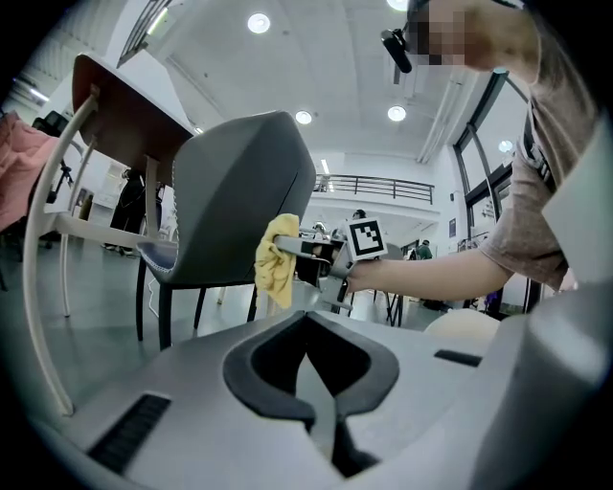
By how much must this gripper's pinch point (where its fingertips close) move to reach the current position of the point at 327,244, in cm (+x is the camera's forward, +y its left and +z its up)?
(12.7, -2.7, 5.1)

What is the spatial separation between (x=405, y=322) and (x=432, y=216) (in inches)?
147.84

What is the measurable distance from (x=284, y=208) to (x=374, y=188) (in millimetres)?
5082

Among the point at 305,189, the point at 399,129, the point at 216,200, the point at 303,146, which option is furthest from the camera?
the point at 399,129

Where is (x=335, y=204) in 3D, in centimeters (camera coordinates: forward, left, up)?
(460.9, -97.8, 128.7)

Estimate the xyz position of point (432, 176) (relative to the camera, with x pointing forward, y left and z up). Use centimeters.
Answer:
(387.2, -447.0, 236.8)

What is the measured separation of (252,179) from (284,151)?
11.5cm

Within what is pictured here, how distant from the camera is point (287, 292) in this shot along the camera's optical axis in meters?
0.27

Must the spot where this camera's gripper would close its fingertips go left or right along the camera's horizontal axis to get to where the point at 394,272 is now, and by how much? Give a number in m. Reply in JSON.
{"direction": "right", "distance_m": 0.148}

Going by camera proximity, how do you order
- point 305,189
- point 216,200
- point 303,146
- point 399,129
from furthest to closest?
1. point 399,129
2. point 305,189
3. point 303,146
4. point 216,200

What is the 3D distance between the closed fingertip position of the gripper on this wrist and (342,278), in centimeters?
13.1

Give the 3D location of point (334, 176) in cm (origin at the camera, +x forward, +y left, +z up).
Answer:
(502.5, -106.7, 248.3)

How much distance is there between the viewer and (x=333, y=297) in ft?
0.78

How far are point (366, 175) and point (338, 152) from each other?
1.56 meters

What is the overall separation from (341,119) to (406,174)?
3.14 m

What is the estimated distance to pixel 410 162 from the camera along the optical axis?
4.25 m

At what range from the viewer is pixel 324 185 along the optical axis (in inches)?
203.75

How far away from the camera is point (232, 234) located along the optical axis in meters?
0.27

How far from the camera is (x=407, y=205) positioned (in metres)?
3.82

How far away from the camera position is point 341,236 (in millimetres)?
232

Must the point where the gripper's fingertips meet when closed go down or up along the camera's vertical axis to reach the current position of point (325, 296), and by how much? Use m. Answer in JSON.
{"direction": "down", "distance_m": 0.039}

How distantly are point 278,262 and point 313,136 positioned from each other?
6.78 m

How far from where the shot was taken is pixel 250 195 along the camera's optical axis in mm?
273

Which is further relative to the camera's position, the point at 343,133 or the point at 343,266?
the point at 343,133

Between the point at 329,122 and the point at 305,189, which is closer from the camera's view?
the point at 305,189

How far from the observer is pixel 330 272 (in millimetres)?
230

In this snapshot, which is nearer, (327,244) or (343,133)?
(327,244)
